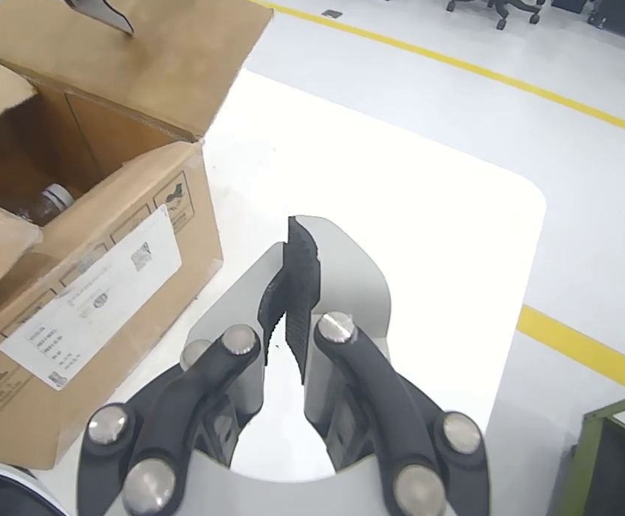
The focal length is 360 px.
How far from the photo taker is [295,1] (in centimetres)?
238.4

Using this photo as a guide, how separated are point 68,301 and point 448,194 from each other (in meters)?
0.44

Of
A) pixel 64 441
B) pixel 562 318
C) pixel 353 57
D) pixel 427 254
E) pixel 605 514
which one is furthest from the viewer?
pixel 353 57

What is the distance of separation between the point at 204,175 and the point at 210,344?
0.725ft

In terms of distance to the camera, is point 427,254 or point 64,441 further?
point 427,254

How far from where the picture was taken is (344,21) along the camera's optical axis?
2250 mm

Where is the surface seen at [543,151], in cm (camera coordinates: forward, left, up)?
(162.8, -104.0, 47.6)

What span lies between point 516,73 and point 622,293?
4.746 ft

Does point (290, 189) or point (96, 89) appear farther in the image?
point (290, 189)

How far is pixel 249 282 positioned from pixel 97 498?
2.42 inches

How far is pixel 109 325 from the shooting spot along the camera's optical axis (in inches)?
10.20

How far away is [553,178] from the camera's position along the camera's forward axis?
5.008 ft

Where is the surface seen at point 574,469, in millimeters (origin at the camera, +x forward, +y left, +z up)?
(780, -569, -461)

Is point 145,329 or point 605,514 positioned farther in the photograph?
point 605,514

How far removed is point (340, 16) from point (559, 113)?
57.40 inches

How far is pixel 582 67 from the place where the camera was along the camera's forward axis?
217.3cm

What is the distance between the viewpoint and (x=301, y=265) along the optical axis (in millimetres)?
106

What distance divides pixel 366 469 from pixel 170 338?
1.026 feet

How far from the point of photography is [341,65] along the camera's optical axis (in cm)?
192.0

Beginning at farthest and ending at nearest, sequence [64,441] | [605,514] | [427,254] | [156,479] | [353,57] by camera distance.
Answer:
1. [353,57]
2. [605,514]
3. [427,254]
4. [64,441]
5. [156,479]

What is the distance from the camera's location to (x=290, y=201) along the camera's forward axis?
0.45 meters

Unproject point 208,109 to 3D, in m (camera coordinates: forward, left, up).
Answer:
(0.262, 0.080, 0.110)

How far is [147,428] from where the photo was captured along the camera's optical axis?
65mm
